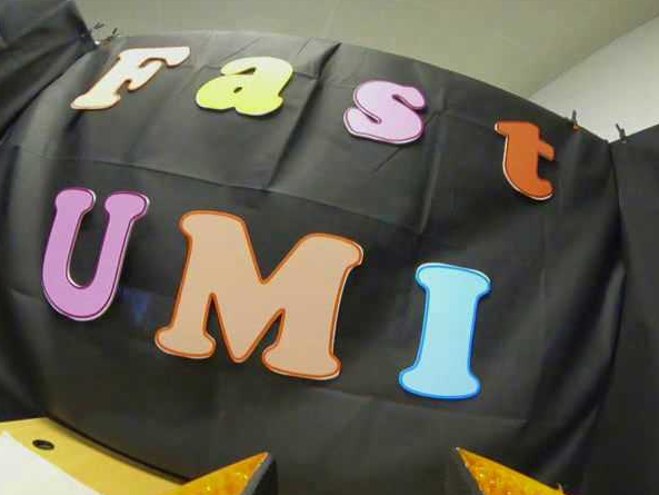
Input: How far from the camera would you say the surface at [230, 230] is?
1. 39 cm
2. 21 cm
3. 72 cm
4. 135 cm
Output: 3
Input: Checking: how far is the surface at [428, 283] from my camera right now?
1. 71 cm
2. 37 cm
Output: 1
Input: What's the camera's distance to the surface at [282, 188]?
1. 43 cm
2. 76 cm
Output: 2
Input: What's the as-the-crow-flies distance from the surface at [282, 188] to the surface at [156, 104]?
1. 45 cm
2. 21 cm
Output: 1
